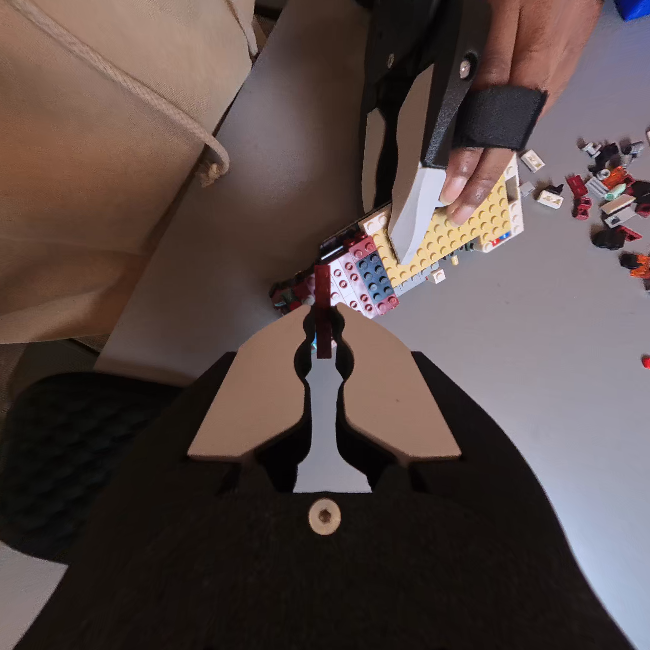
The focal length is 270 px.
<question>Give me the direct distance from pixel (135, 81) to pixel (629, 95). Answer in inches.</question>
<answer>Straight line: 14.0 in.</answer>
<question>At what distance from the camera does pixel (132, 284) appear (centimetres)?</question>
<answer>Pixel (132, 284) sits about 23.0 cm away.</answer>
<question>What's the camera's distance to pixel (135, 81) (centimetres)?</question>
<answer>About 15.1 cm.</answer>
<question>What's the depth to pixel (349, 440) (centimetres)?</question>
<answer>About 7.1 cm.</answer>
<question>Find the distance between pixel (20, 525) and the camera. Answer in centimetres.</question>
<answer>The camera is 18.7 cm from pixel (20, 525).</answer>
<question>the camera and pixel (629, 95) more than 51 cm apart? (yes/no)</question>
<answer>no</answer>
